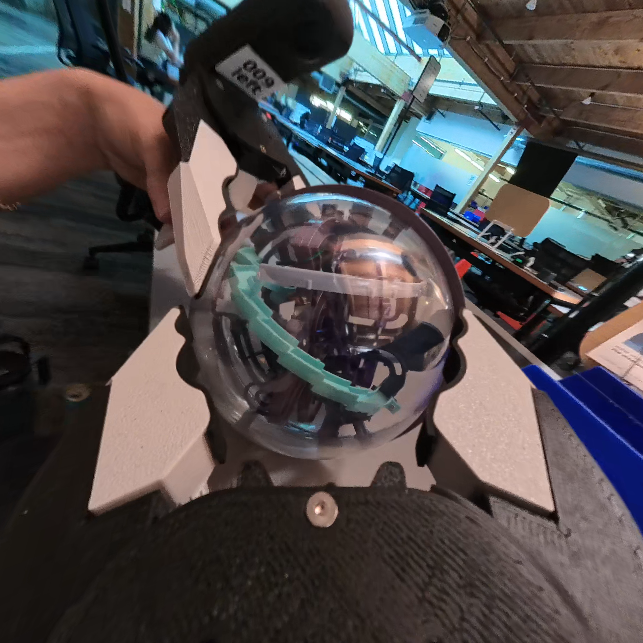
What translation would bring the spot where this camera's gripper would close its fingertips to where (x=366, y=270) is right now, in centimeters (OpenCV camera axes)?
(2.0, -0.8, -3.4)

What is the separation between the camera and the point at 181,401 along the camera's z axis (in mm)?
75

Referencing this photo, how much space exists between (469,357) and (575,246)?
22.649 ft

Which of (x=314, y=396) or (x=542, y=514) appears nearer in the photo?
(x=542, y=514)

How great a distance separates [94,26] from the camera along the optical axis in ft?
7.103

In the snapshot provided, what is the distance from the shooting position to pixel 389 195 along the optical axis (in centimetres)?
358.3

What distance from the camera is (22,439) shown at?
0.655 feet

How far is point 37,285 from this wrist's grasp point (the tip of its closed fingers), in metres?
1.445

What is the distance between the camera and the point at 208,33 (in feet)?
0.540

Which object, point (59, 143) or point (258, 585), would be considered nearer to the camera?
point (258, 585)

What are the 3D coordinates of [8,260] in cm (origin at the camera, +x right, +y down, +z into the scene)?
(-127.3, -25.0, 109.6)

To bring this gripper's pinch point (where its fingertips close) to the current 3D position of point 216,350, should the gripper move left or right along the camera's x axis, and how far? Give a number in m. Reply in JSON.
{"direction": "left", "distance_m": 0.049}

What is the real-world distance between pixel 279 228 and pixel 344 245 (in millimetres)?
33

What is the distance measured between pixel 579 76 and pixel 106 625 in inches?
286.65

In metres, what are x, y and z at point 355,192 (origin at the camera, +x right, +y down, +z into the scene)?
(0.017, -0.066, 0.137)

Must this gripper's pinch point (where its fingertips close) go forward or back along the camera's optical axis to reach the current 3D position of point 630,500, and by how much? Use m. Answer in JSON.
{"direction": "forward", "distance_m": 0.047}

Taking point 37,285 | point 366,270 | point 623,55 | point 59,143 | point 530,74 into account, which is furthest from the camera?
point 530,74

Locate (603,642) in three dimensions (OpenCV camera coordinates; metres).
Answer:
(0.041, 0.047, 0.039)

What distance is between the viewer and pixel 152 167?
16.3 centimetres

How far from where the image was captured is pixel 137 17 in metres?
3.281

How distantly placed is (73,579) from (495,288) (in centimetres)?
279.0

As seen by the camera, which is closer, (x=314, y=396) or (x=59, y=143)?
(x=314, y=396)

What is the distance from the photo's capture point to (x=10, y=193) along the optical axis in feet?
0.617

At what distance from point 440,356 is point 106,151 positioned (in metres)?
0.257

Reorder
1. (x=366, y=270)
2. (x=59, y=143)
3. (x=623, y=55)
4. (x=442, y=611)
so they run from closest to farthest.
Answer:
(x=442, y=611) → (x=366, y=270) → (x=59, y=143) → (x=623, y=55)

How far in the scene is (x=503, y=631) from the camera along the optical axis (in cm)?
3.7

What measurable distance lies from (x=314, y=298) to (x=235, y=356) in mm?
45
